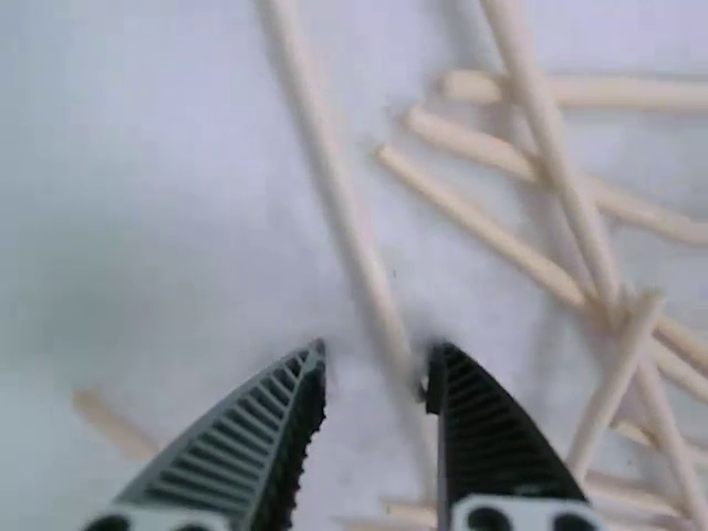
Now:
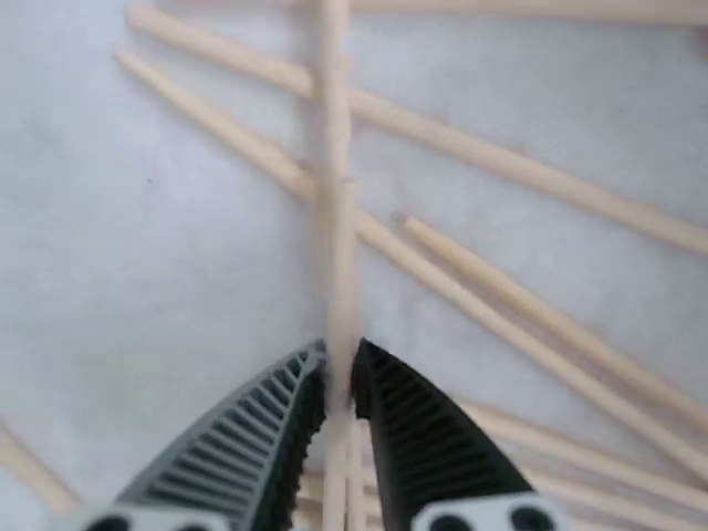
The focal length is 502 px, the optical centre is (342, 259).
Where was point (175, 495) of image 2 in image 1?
on the gripper
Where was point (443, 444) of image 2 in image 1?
on the gripper
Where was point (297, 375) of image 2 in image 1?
on the gripper
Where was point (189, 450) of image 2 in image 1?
on the gripper
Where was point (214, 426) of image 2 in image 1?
on the gripper
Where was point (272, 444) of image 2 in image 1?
on the gripper
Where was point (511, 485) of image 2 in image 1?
on the gripper
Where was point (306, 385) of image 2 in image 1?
on the gripper
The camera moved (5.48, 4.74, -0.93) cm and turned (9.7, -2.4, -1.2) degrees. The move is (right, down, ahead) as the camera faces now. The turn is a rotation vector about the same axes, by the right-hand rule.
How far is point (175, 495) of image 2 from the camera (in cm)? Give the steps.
Match in image 1: it moves with the camera, so can't triangulate
Estimated depth ~ 8.8 cm
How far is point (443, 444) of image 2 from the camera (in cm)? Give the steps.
Match in image 1: it moves with the camera, so can't triangulate
Estimated depth ~ 9.8 cm
